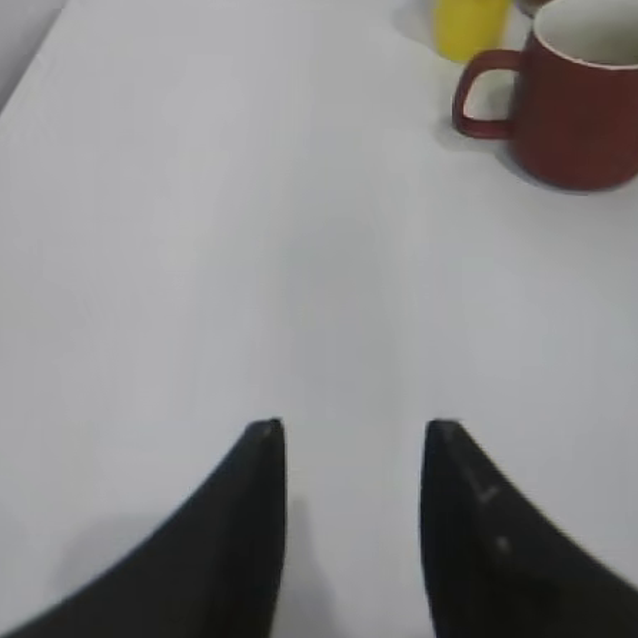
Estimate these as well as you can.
tool tip to the handle @ column 499, row 59 along axis (mm) ... 311
gripper translation to the red cup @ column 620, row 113 (mm) ... right 142, then up 26, then forward 274
the handle @ column 499, row 59 lateral side vs the fingertips ... right
the handle @ column 499, row 59 vertical displacement from gripper boresight, wrist camera (mm) ... up 51
